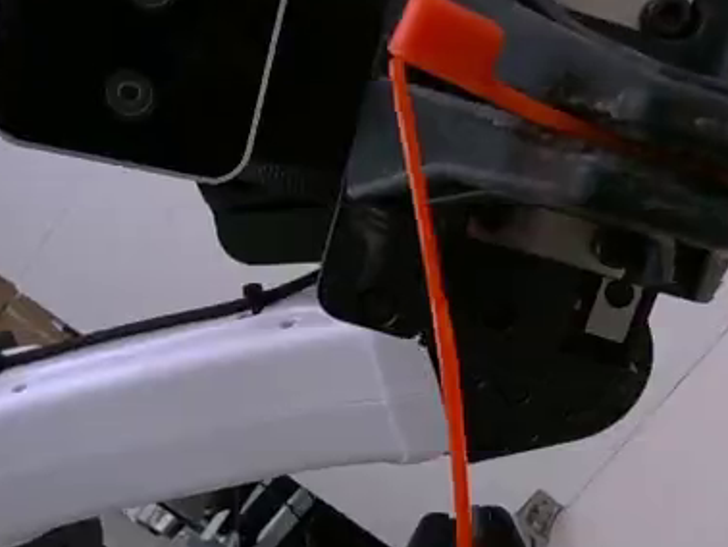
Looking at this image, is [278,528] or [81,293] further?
[278,528]

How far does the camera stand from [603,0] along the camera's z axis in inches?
4.68

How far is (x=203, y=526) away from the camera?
1682 mm

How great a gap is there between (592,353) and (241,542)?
1.812 metres

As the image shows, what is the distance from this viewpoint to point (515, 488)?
803mm

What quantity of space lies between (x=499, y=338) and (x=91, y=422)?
155 mm

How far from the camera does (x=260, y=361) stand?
238 millimetres

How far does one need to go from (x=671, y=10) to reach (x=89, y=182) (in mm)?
735

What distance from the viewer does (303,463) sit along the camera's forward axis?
0.246 metres

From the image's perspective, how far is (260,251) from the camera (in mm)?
236

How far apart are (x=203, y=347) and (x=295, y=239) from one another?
47 mm

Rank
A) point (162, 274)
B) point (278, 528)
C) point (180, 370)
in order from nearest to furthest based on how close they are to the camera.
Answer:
point (180, 370) → point (162, 274) → point (278, 528)

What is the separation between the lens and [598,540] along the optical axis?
27.67 inches

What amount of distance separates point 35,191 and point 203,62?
71.8 cm

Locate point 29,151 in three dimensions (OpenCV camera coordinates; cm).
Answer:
(-32.2, -11.9, 78.0)

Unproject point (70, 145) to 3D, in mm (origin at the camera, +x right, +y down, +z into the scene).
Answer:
(-49, -22, 134)

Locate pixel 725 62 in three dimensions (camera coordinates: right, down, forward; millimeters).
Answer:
(58, -34, 115)

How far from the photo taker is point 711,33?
0.116 meters

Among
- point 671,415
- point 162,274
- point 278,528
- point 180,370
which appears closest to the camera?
point 180,370

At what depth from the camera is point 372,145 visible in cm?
11.9

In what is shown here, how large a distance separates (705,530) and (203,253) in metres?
0.531

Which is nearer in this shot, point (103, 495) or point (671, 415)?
point (103, 495)

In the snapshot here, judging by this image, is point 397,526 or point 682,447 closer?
point 682,447
